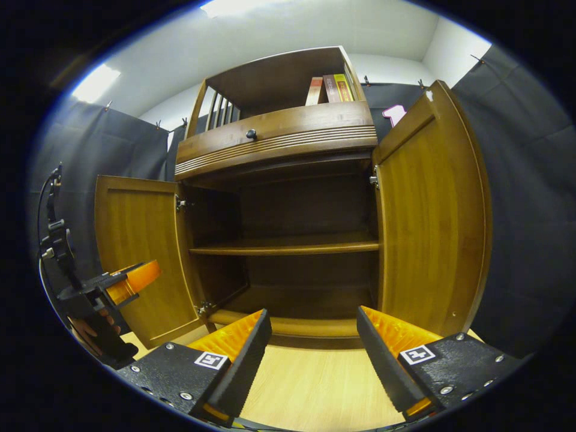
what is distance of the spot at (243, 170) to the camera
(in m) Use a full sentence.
Measured from the camera, the spot at (243, 170) is 0.500m away.
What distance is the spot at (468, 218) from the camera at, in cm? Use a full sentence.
The camera sees the spot at (468, 218) at a depth of 10.6cm.
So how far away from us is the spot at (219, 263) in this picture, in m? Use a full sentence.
The range from the camera to the spot at (219, 263) is 0.762m.
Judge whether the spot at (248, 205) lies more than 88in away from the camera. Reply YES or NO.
NO
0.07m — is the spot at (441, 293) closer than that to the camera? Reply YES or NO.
NO
